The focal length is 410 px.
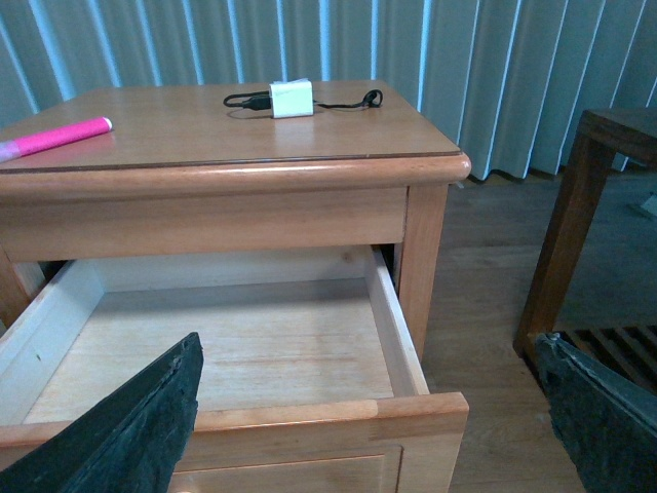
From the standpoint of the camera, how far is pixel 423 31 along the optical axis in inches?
52.15

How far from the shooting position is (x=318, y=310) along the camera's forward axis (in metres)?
0.483

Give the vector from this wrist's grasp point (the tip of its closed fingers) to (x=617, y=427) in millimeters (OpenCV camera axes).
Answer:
(44, 9, -27)

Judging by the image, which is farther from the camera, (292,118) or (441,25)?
(441,25)

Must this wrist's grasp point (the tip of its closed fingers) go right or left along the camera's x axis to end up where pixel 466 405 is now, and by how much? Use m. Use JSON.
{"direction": "right", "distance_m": 0.075}

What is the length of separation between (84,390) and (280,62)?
3.954 feet

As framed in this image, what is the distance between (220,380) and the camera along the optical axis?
39.9 centimetres

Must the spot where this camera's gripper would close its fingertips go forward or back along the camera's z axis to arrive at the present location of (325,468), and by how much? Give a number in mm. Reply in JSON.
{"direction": "forward", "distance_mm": 163}

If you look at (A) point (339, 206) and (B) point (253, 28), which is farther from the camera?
(B) point (253, 28)

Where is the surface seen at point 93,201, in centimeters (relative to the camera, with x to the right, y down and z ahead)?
(-20.5, -4.3, 35.3)

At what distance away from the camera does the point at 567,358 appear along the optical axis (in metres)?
0.086

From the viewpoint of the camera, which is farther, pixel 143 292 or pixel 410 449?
pixel 143 292

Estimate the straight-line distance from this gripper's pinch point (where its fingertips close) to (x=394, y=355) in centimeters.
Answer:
27.8

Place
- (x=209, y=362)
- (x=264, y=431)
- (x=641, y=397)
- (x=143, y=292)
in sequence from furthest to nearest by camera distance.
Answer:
(x=143, y=292), (x=209, y=362), (x=264, y=431), (x=641, y=397)

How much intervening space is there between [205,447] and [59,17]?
4.676ft

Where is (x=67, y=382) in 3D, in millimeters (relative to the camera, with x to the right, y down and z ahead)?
(-258, 129, 398)

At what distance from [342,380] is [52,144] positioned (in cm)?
35.9

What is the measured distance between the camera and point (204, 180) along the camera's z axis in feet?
1.120

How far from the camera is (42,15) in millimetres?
1172

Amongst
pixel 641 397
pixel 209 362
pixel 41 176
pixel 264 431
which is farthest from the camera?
pixel 209 362

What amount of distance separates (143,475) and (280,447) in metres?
0.189

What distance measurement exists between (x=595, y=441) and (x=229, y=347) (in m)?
0.397

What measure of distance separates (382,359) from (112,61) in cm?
131.6

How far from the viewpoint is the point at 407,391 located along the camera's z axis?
32.5 cm

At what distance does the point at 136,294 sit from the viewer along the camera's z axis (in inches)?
20.14

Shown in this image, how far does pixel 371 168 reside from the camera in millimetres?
351

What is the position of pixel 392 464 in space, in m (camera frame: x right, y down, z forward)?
(0.042, 0.141, 0.268)
